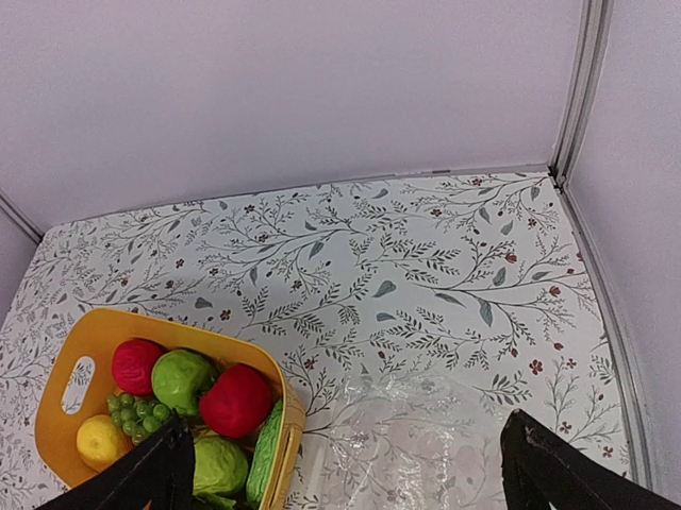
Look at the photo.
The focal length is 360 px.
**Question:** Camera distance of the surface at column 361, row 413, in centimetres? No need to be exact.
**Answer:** 37 centimetres

